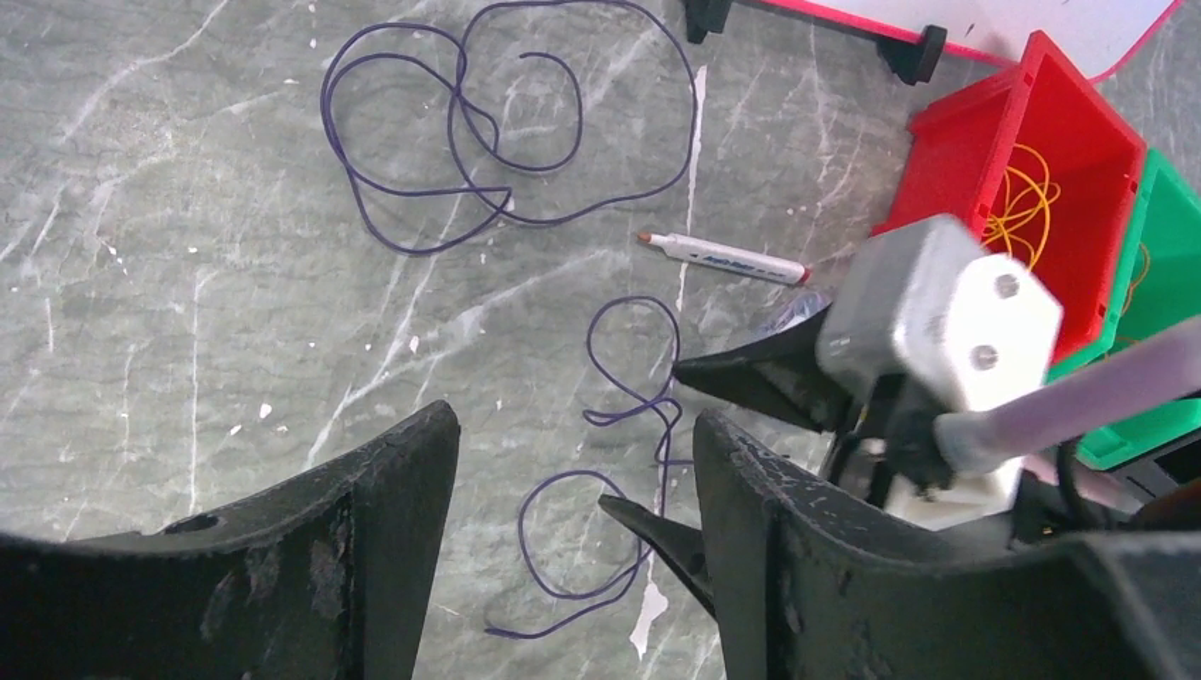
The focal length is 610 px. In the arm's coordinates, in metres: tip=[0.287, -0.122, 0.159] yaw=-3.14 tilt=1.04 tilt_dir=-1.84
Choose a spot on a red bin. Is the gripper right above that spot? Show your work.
Red bin: pixel (952, 163)
Where the gripper would land: (451, 408)
Gap right in the picture ≈ 0.278 m
Gap up in the picture ≈ 0.148 m
Picture right, in the arm's axes = (cos(yaw), sin(yaw)) = (cos(-3.14), sin(-3.14)) = (-1.000, -0.002)
Picture up, in the arm's axes = (-sin(yaw), cos(yaw)) = (0.002, -1.000)
Move = gap right · picture right + gap up · picture up = 0.278 · (-1.000, -0.002) + 0.148 · (0.002, -1.000) = (-0.278, -0.149) m
Goal = tip + move = (0.287, -0.122) + (-0.278, -0.149) = (0.009, -0.271) m
Distance to move = √((-0.278)² + (-0.149)²) = 0.315 m
Lined up (within 0.02 m)? 0.315 ≥ 0.02, so no
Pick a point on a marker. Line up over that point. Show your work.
Marker: pixel (727, 258)
Where the gripper would land: (451, 408)
Gap right in the picture ≈ 0.144 m
Gap up in the picture ≈ 0.084 m
Picture right, in the arm's axes = (cos(yaw), sin(yaw)) = (cos(-3.14), sin(-3.14)) = (-1.000, -0.002)
Picture up, in the arm's axes = (-sin(yaw), cos(yaw)) = (0.002, -1.000)
Move = gap right · picture right + gap up · picture up = 0.144 · (-1.000, -0.002) + 0.084 · (0.002, -1.000) = (-0.144, -0.084) m
Goal = tip + move = (0.287, -0.122) + (-0.144, -0.084) = (0.143, -0.206) m
Distance to move = √((-0.144)² + (-0.084)²) = 0.167 m
Lined up already (within 0.02 m)? 0.167 ≥ 0.02, so no
